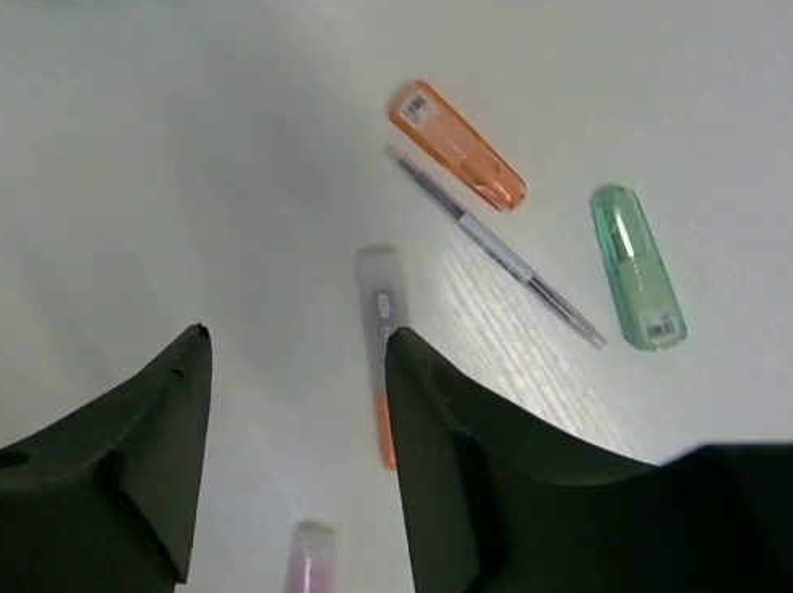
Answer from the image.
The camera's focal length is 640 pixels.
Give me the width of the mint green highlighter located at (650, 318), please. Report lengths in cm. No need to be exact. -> Somewhere near 3 cm.
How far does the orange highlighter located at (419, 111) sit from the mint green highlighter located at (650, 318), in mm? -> I'd say 158 mm.
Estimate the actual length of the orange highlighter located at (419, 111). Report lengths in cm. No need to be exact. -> 9 cm end to end.
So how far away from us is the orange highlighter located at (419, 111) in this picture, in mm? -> The depth is 334 mm.
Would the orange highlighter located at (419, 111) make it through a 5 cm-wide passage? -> Yes.
